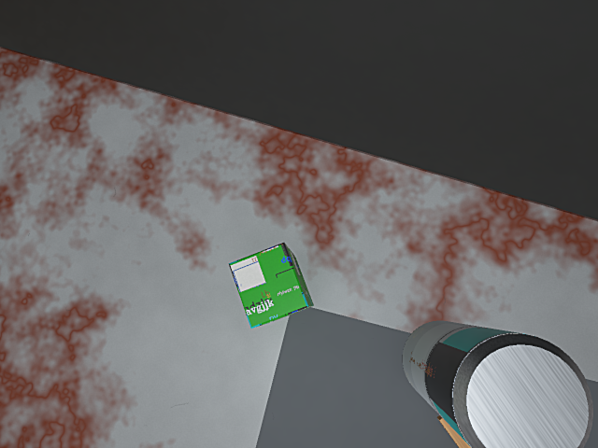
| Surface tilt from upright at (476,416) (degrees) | 90 deg |
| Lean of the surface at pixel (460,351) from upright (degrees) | 0 deg |
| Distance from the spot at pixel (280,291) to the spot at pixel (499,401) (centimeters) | 12 cm |
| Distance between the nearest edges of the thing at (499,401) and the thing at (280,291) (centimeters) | 7 cm |
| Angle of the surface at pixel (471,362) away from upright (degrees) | 44 deg |
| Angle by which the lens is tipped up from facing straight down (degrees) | 11 deg |
